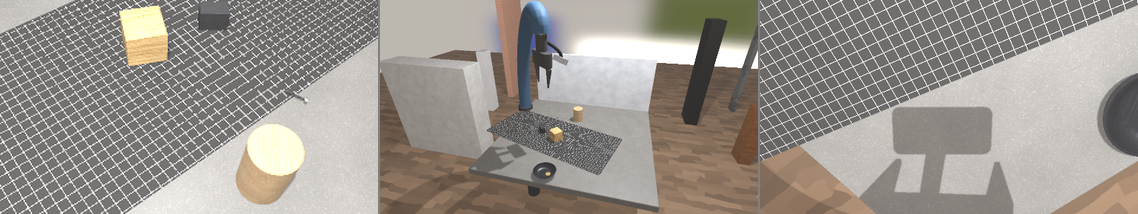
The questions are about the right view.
- Any idea how far the surface at (920,107) is from the surface at (881,138)?
Options: 29 mm | 15 mm | 59 mm
- 59 mm
- Tell me the distance from the viewpoint to the surface at (881,138).
Options: 465 mm | 660 mm | 328 mm
- 465 mm
- Tell me the distance from the viewpoint to the surface at (926,33).
Options: 787 mm | 213 mm | 410 mm
- 410 mm
- What distance is the surface at (763,72) from the camera at?
Options: 73 mm | 450 mm | 133 mm | 245 mm
- 450 mm
- How far back from the lens is the surface at (956,164)?
Options: 3800 mm | 937 mm | 466 mm | 1888 mm
- 466 mm
- Guess how far the surface at (920,107) is from the lens.
Options: 183 mm | 285 mm | 443 mm
- 443 mm
- In this picture, how far from the camera is the surface at (796,0)?
Options: 854 mm | 415 mm
- 415 mm
